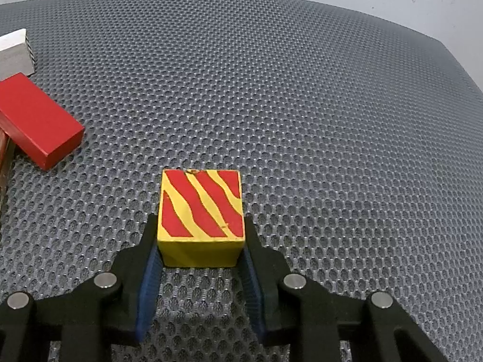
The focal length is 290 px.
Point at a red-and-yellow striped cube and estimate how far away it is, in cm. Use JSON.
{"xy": [199, 231], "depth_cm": 10.4}
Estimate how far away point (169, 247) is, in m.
0.10
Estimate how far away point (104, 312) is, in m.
0.07
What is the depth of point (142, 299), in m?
0.08
